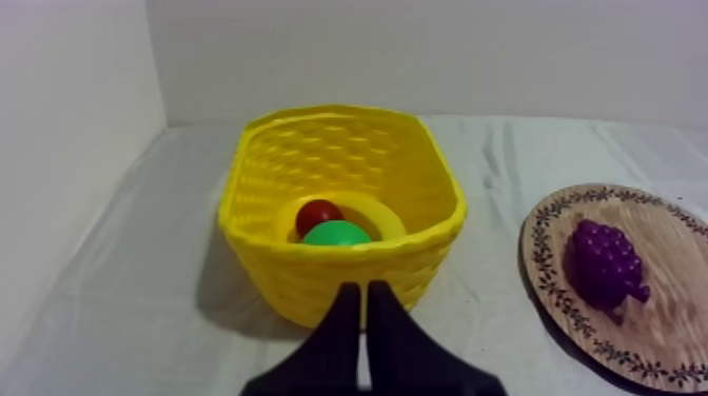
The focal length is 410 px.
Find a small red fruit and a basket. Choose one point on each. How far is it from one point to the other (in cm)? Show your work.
Small red fruit: at (318, 211), depth ≈ 40.3 cm
Basket: at (333, 152), depth ≈ 46.6 cm
Offset in the image plane ≈ 6.7 cm
Depth offset = 46.6 - 40.3 = 6.3 cm
Straight-line distance = √(offset in the image plane² + depth offset²) = √(6.7² + 6.3²) = 9.2 cm
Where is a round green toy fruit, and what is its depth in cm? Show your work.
Pixel: (337, 233)
Edges: (309, 232), (365, 232)
Apparent size = 365 - 309 = 56 px
True size ≈ 4.9 cm
Depth = focal length · true size / apparent size = 410 · 4.9 / 56 = 35.9 cm
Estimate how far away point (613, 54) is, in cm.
61.1
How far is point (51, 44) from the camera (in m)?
0.368
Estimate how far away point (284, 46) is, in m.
0.645
